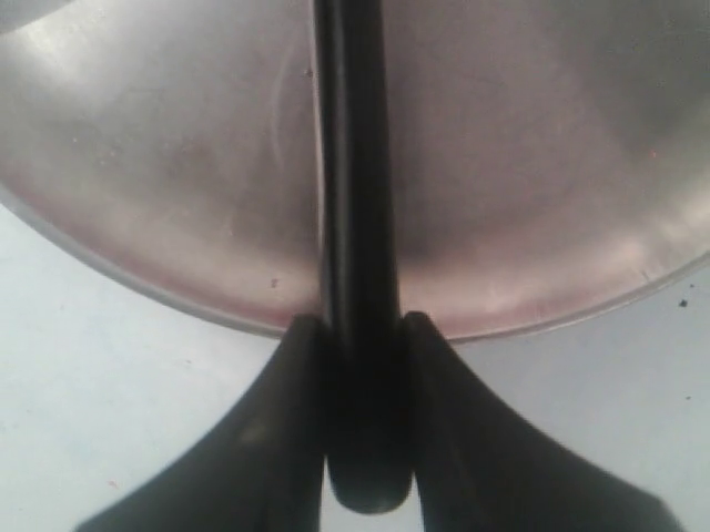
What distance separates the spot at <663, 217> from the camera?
14.3 cm.

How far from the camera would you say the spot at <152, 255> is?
Roughly 14.8 cm.

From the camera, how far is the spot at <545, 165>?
Somewhere near 14.2 cm.

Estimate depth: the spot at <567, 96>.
The depth is 13.9 cm.

